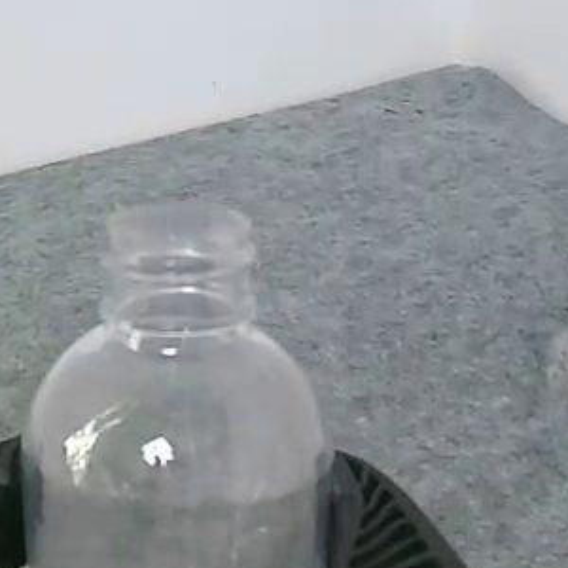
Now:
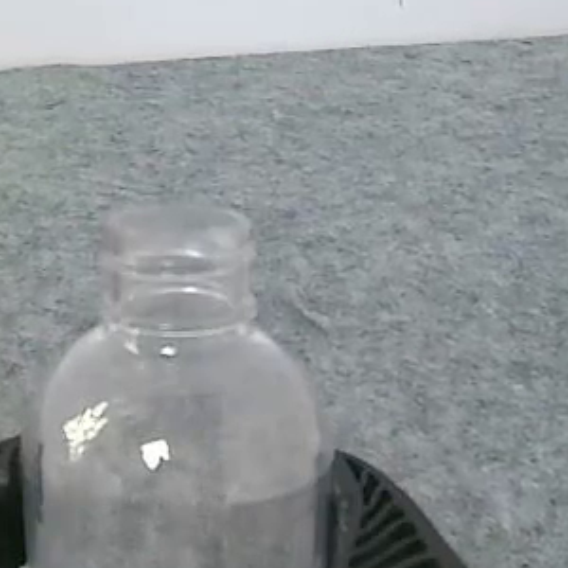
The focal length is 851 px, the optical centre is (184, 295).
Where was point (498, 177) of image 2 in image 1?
[324, 229]
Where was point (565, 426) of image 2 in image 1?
[405, 448]
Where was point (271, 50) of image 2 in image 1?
[108, 146]
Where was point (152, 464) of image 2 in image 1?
moved
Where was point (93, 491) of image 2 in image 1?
moved
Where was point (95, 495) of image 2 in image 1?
moved
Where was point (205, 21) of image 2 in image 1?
[40, 132]
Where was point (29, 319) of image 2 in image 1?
out of view
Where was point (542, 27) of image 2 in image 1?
[346, 85]
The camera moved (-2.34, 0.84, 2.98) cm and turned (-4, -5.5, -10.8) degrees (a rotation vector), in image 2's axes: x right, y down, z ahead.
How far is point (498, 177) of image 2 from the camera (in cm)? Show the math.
Match in image 1: (324, 229)
Lens distortion: small
With the camera's turn undone = (324, 229) rotated by (4, 5.5, 10.8) degrees = (426, 203)
Disparity in x = 426 - 498 = -72 px
Pixels from centre = 426 - 184 = 242 px
Depth = (focal length * move right - pixels from centre * move ahead) / disparity = (851 * (-2.34) - 242 * 2.98) / (-72) = (-1991.34 - 721.16) / (-72) = -2712.5 / (-72) = 37.7 cm
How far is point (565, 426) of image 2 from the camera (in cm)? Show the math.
Match in image 1: (405, 448)
Lens distortion: small
With the camera's turn undone = (405, 448) rotated by (4, 5.5, 10.8) degrees = (463, 438)
Disparity in x = 463 - 565 = -102 px
Pixels from centre = 463 - 184 = 279 px
Depth = (focal length * move right - pixels from centre * move ahead) / disparity = (851 * (-2.34) - 279 * 2.98) / (-102) = (-1991.34 - 831.42) / (-102) = -2822.76 / (-102) = 27.7 cm
